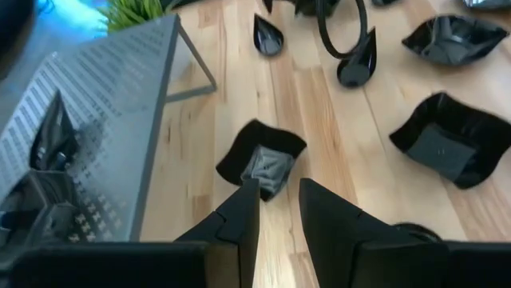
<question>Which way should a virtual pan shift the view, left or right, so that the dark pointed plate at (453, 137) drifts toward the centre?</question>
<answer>right</answer>
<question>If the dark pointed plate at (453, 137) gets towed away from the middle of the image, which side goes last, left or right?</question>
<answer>left</answer>
